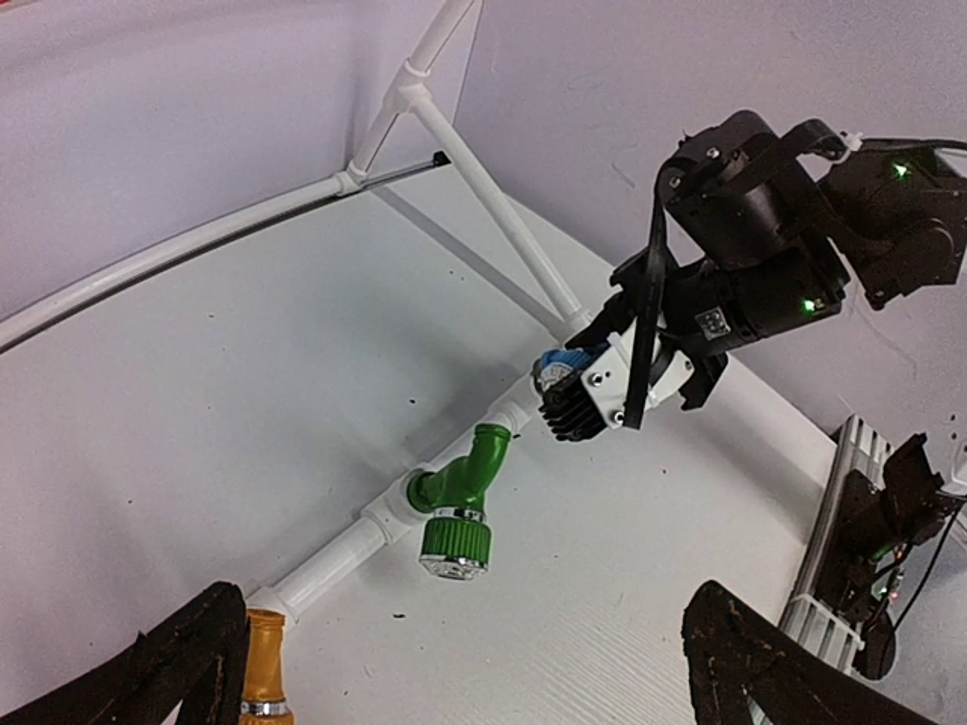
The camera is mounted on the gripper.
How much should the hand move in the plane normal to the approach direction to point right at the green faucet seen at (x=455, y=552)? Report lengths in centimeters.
left 0.9; down 11.7
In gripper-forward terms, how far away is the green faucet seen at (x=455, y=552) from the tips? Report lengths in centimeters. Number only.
12.4
